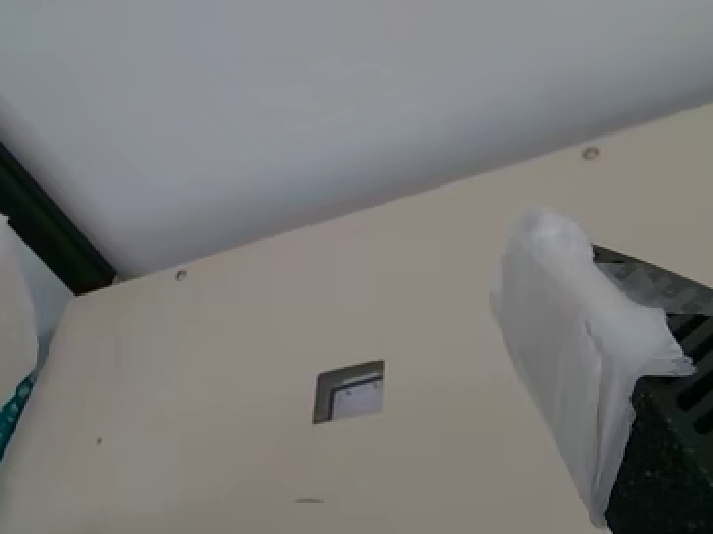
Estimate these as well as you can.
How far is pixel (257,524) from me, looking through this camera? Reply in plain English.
Around 609 millimeters.

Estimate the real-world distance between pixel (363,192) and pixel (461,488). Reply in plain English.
Close to 390 millimeters.

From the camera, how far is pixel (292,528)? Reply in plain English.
I'd say 595 millimeters.

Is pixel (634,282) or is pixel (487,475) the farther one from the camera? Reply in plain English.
My answer is pixel (487,475).

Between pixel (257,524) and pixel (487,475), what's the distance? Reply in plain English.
It comes to 183 millimeters.

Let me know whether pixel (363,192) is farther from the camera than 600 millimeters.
yes

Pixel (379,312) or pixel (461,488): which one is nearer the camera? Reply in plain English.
I'd say pixel (461,488).

